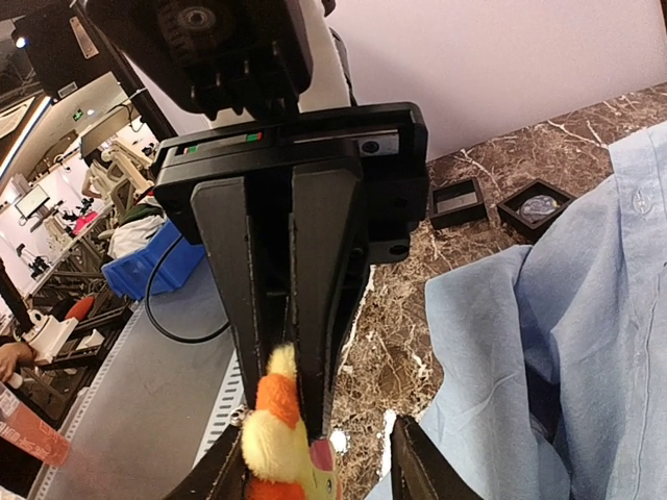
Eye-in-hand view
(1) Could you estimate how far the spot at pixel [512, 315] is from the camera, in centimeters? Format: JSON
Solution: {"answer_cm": 17.4}
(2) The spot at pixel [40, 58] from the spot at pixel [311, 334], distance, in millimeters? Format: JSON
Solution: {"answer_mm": 888}
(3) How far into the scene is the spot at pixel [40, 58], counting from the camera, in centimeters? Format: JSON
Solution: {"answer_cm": 53.5}
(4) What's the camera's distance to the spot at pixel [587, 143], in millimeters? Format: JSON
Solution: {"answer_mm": 390}
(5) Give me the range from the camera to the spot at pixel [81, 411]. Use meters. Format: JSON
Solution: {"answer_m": 0.493}
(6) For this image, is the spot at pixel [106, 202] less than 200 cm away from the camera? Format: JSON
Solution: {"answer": false}
